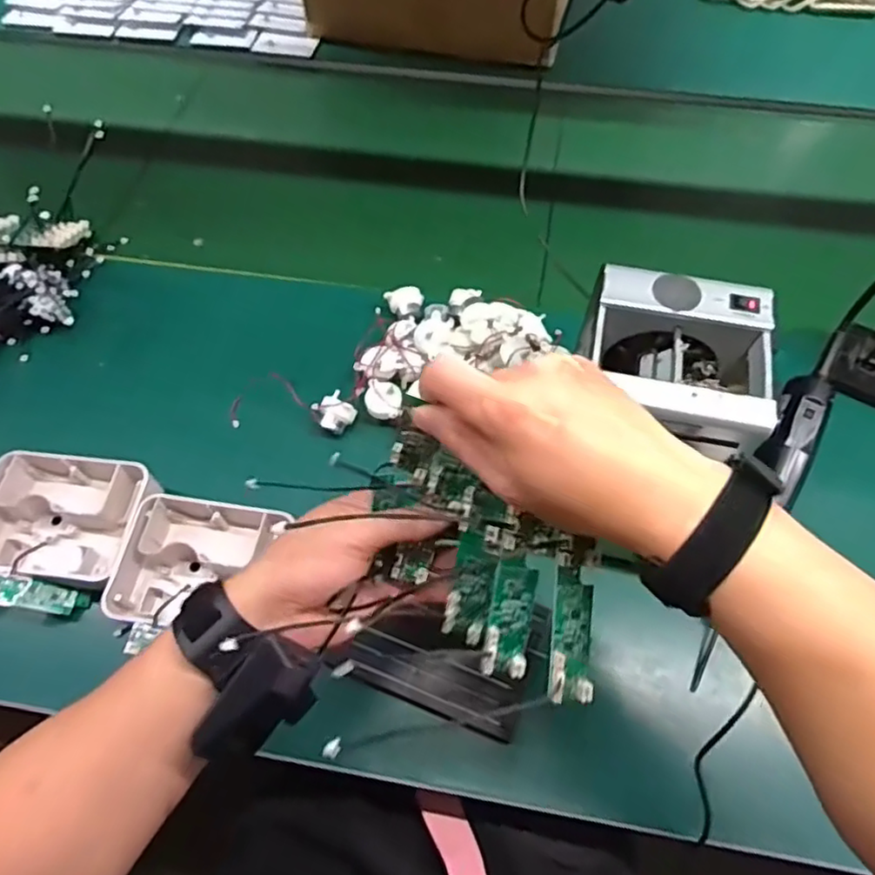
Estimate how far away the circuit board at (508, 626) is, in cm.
33.6
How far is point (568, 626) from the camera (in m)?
0.326
